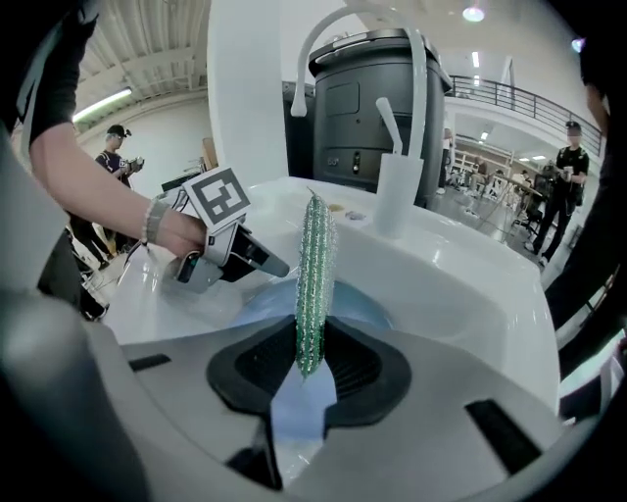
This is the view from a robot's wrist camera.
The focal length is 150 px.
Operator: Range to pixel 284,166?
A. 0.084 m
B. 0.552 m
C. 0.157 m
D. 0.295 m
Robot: B
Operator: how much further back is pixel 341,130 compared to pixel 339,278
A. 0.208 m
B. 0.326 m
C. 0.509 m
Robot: A
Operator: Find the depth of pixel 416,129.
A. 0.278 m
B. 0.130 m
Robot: B
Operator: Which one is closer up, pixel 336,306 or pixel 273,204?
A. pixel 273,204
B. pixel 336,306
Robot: B
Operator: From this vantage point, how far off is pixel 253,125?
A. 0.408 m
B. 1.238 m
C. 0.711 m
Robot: A
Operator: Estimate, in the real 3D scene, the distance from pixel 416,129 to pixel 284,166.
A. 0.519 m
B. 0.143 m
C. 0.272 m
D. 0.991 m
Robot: A
